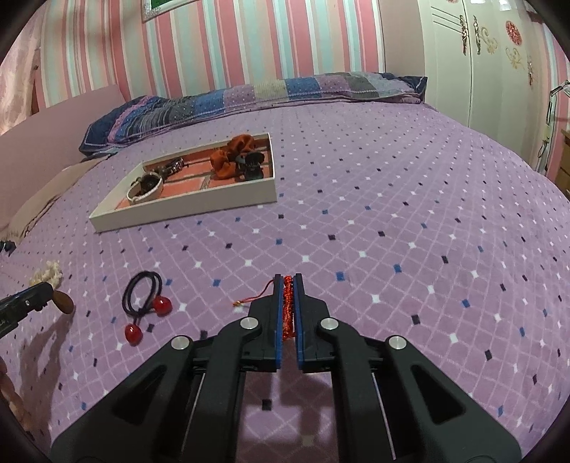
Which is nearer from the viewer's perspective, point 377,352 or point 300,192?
point 377,352

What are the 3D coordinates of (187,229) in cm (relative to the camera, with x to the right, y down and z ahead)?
(-12.3, 0.4, 26.1)

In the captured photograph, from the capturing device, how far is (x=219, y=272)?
197 millimetres

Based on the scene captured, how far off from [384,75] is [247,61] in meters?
1.014

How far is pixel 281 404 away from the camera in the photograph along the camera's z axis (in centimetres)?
10.1

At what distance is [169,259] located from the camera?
0.218m

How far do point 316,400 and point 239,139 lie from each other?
0.378 metres

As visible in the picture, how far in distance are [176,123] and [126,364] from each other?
1180mm

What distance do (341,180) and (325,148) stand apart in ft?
0.483

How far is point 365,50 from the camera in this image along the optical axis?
1211 millimetres

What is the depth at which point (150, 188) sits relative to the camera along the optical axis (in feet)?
1.178

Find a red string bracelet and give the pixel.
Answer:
[288, 310]

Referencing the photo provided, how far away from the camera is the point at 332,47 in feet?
4.037

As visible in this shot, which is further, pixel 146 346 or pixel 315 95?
pixel 315 95

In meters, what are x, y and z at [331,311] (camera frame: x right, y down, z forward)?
(0.035, 0.063, 0.152)

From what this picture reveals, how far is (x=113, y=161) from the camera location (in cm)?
73.2

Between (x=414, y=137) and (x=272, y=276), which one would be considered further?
(x=414, y=137)

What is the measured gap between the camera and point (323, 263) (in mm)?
193

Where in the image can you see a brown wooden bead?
(64, 302)
